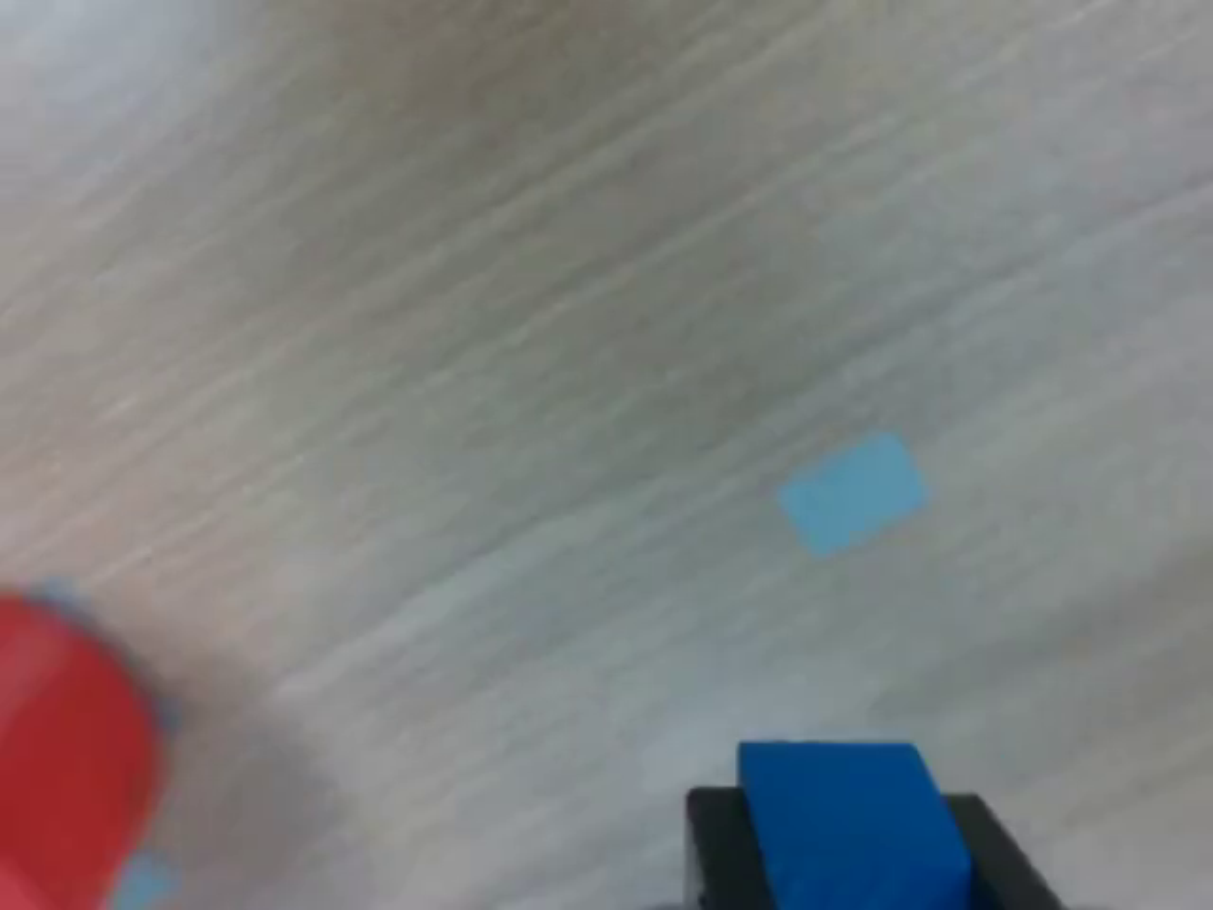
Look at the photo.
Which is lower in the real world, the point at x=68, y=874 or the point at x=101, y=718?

The point at x=101, y=718

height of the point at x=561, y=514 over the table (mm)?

0 mm

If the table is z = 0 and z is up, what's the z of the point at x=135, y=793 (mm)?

21 mm

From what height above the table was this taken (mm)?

214 mm

